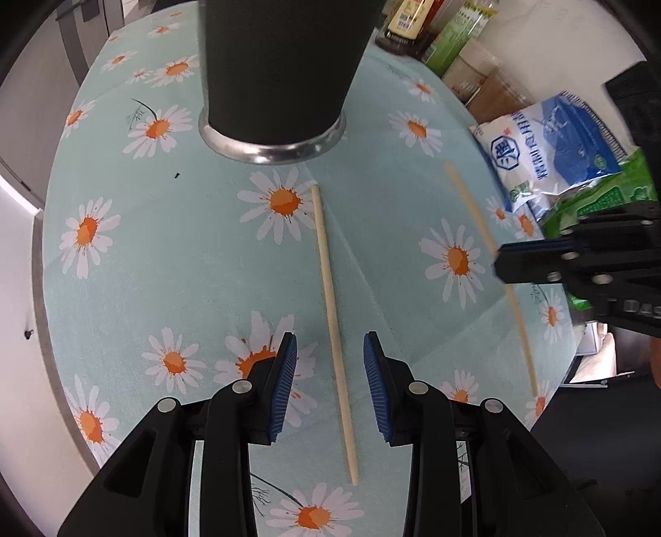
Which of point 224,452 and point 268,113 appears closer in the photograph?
point 224,452

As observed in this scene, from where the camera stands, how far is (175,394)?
11.1cm

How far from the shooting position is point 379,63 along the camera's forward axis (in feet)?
0.763

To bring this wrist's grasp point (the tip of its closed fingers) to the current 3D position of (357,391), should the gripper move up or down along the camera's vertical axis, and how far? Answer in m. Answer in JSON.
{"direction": "down", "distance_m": 0.032}

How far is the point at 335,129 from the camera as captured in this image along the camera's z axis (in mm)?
173

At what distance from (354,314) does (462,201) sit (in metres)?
0.142

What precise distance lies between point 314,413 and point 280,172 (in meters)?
0.152

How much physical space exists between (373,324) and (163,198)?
157 millimetres

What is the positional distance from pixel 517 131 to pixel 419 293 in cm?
21.6

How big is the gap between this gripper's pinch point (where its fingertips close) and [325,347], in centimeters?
1.0

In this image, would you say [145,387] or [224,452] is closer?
[224,452]

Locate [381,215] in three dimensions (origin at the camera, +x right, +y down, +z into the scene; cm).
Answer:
(3.3, -4.1, 16.9)

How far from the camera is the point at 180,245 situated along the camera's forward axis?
132 millimetres

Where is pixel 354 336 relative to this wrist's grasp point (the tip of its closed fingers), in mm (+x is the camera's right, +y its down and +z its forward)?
(13, 0, 13)

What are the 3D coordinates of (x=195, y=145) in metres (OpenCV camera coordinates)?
(-0.100, -0.096, 0.149)

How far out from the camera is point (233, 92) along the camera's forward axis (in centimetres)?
10.7

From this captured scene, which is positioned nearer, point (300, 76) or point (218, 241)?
point (300, 76)

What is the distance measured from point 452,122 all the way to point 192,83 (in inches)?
10.97

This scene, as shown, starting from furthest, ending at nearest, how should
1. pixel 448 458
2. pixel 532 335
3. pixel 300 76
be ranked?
1. pixel 532 335
2. pixel 300 76
3. pixel 448 458

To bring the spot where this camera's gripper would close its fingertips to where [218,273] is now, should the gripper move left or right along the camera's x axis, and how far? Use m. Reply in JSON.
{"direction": "left", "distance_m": 0.064}

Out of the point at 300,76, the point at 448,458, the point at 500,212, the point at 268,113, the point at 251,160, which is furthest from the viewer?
the point at 500,212

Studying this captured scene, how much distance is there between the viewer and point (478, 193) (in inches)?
8.06

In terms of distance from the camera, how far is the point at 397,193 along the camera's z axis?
0.584 feet

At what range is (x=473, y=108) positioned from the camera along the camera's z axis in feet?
0.770

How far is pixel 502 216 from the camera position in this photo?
0.682 feet

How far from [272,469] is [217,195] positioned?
0.555ft

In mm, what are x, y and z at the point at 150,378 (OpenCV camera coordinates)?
(-103, 58, 109)
